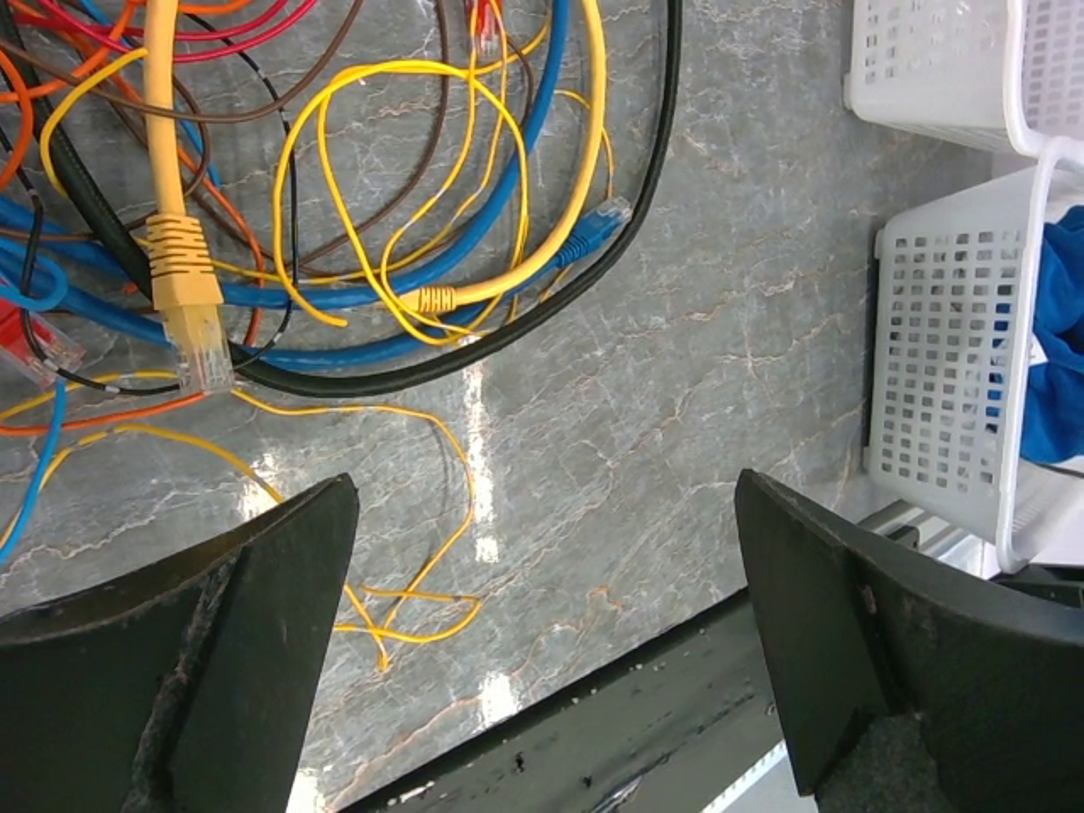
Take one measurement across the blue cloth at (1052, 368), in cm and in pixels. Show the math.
Actual size ≈ 16.7 cm
Edges: (1052, 224), (1052, 461)
Apparent size = 461 − 224 = 237 px
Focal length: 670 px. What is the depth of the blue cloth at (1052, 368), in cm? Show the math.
Distance from the camera = focal length × actual size ÷ apparent size = 670 × 16.7 ÷ 237 = 47.2 cm
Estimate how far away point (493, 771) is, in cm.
28.2
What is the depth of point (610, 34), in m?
0.285
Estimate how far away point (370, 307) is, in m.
0.222
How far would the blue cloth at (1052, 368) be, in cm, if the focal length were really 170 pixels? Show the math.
Distance from the camera = focal length × actual size ÷ apparent size = 170 × 16.7 ÷ 237 = 12.0 cm
